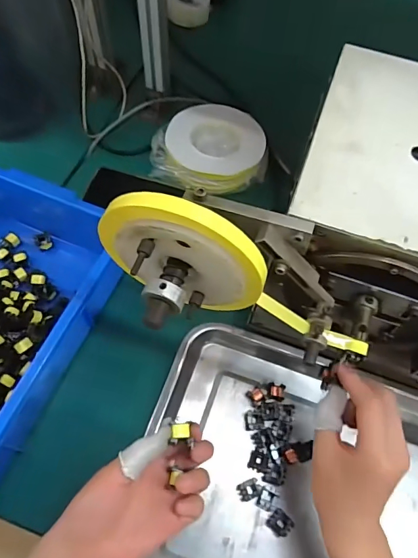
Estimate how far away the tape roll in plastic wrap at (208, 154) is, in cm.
60.9
